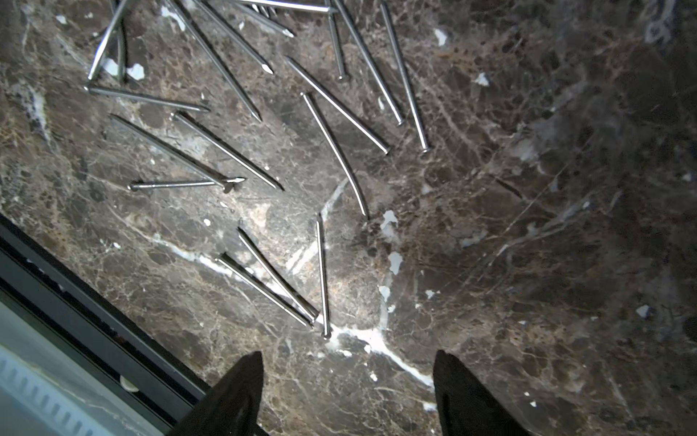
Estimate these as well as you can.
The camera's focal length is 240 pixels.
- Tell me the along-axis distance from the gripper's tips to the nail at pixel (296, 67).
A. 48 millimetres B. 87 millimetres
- B.
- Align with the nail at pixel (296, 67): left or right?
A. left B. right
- A.
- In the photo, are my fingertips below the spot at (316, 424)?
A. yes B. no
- B.
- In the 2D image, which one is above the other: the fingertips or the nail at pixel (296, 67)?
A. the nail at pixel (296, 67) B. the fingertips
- A.
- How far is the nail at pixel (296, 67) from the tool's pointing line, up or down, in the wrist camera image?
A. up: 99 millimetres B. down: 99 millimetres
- A.
